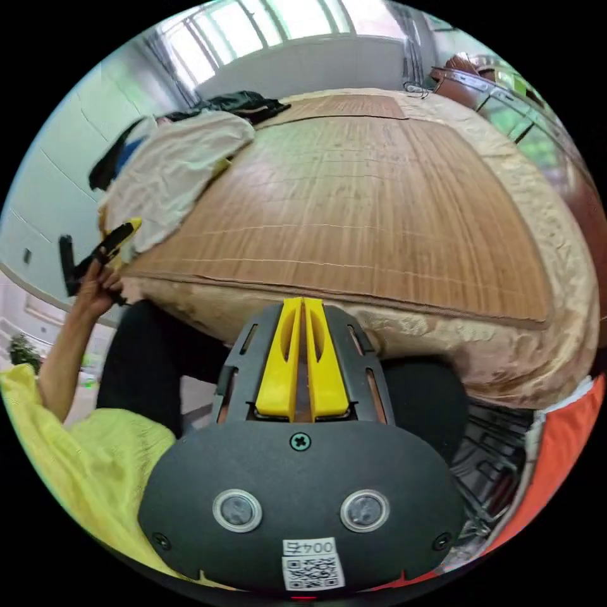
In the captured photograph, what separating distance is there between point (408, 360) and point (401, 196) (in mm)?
256

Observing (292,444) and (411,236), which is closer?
(292,444)

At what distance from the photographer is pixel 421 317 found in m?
0.18

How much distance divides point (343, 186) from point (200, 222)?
32.2 centimetres

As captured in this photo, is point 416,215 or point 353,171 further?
point 353,171

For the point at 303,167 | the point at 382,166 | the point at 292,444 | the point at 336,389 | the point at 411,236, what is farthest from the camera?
the point at 303,167

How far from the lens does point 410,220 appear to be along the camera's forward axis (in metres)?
0.21

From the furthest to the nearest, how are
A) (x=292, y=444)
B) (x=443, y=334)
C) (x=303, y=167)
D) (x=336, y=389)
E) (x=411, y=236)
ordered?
(x=303, y=167) → (x=411, y=236) → (x=443, y=334) → (x=336, y=389) → (x=292, y=444)

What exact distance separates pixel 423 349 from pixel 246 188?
1.473ft

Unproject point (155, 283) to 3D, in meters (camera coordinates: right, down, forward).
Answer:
(-0.364, -0.060, 0.343)

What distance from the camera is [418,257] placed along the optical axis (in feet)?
0.64

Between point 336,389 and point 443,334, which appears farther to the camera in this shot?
point 443,334

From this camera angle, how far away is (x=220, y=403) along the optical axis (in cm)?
6.0

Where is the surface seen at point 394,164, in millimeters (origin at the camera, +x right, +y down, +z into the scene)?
(191, -294, 262)

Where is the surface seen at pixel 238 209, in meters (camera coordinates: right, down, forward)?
(-0.132, -0.201, 0.316)

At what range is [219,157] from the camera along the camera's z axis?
417 mm

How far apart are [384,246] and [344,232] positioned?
5.9 centimetres

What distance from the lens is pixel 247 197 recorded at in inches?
12.73

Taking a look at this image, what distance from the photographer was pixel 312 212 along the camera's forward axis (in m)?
0.26

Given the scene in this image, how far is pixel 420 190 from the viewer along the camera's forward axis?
8.91 inches

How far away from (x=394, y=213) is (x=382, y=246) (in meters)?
0.07

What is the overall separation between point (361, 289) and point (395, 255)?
6.8cm

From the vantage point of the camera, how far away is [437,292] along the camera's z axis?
175mm
